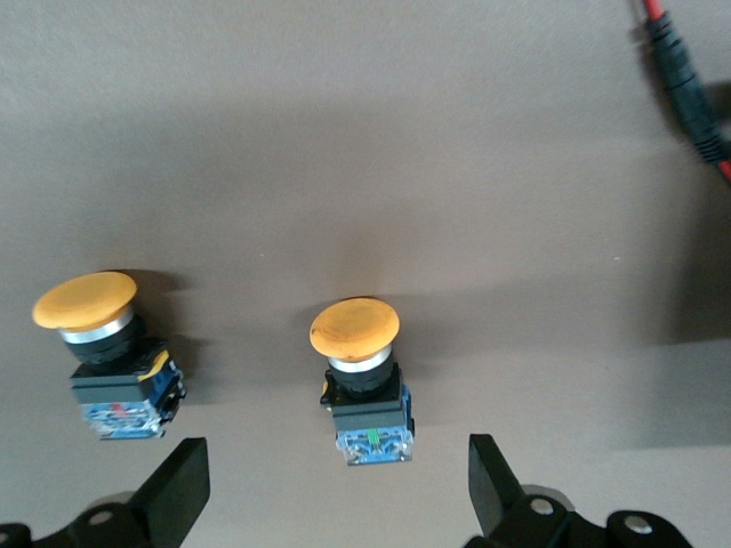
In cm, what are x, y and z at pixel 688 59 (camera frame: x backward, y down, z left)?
(-15.5, -7.7, -11.2)

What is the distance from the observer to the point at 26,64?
0.165m

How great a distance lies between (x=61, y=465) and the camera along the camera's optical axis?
0.262 metres

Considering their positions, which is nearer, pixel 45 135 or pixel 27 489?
pixel 45 135

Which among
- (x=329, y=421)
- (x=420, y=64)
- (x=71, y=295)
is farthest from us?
(x=329, y=421)

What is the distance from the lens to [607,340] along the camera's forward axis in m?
0.212

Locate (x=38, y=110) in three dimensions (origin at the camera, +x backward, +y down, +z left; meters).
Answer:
(-0.172, -0.066, 0.129)

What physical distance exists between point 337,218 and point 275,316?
2.31 inches

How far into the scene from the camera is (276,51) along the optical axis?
161mm

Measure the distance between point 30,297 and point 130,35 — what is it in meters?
0.135

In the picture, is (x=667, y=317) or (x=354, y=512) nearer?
(x=667, y=317)

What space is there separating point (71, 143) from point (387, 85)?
0.129 meters

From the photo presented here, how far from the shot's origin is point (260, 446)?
251mm

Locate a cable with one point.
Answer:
(684, 81)

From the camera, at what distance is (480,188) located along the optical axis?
0.595 ft

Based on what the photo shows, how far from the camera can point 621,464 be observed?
0.814ft

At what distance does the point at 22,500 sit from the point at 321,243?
0.263 m

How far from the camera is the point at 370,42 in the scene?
0.158m
